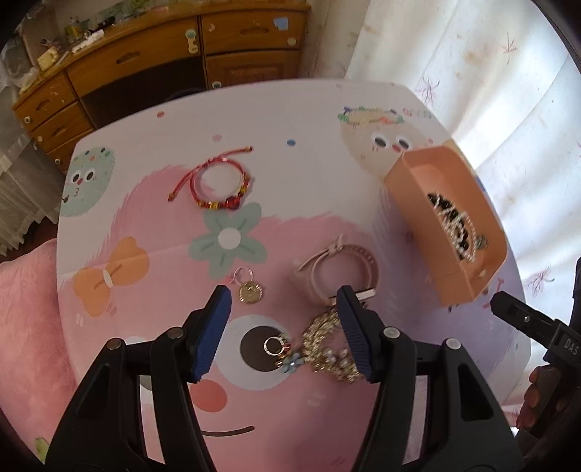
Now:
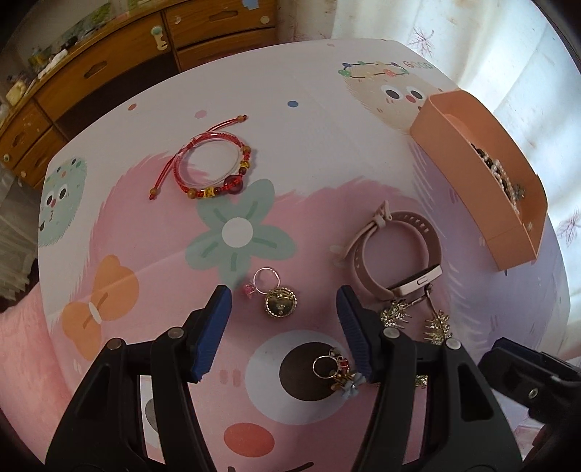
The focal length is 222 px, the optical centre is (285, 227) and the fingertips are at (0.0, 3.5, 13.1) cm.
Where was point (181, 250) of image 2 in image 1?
[186, 244]
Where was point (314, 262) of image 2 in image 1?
[279, 269]
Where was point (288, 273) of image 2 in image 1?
[260, 273]
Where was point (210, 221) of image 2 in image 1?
[211, 226]
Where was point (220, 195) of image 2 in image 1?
[221, 209]
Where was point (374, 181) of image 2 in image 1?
[339, 217]
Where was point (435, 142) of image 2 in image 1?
[400, 191]
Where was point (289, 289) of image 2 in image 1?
[257, 284]
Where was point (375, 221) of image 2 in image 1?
[328, 248]
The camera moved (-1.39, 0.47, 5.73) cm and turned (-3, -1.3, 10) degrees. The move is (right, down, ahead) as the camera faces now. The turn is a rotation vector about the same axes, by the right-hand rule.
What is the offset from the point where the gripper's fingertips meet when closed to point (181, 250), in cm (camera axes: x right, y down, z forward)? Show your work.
Same point in image 1: (186, 244)
Lens distortion: small
Corrected for the turn = (186, 244) rotated by (3, 1.3, -10) degrees = (196, 249)
Shift in x = 196 - 181 = 15 px
Pixels from centre = 196 - 285 = -89 px
Depth = (focal length × move right - pixels from centre × move ahead) / shift = (222 × (-1.39) - (-89) × 5.73) / 15 = (-308.58 - (-509.97)) / 15 = 201.39 / 15 = 13.4 cm
Right of the camera ≈ -6.8 cm
Down from the camera ≈ 1.5 cm
Offset = (right, down, depth) - fingertips = (-6.8, 1.5, 13.4) - (0.0, 3.5, 13.1) = (-6.8, -2.0, 0.3) cm
Is that point where the fingertips would close? no
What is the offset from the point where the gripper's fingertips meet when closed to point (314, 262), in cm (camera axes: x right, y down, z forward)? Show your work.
Same point in image 1: (279, 269)
Lens distortion: small
Corrected for the turn = (279, 269) rotated by (3, 1.3, -10) degrees = (290, 257)
Shift in x = 290 - 314 = -24 px
Pixels from centre = 290 - 285 = 5 px
Depth = (focal length × move right - pixels from centre × move ahead) / shift = (222 × (-1.39) - 5 × 5.73) / (-24) = (-308.58 - 28.65) / (-24) = -337.23 / (-24) = 14.1 cm
Right of the camera = (x - centre x) × depth / focal length = (314 - 285) × 14.1 / 222 = 1.8 cm
Down from the camera = (y - centre y) × depth / focal length = (262 - 227) × 14.1 / 222 = 2.2 cm
Offset = (right, down, depth) - fingertips = (1.8, 2.2, 14.1) - (0.0, 3.5, 13.1) = (1.8, -1.3, 1.0) cm
Is that point where the fingertips would close? maybe
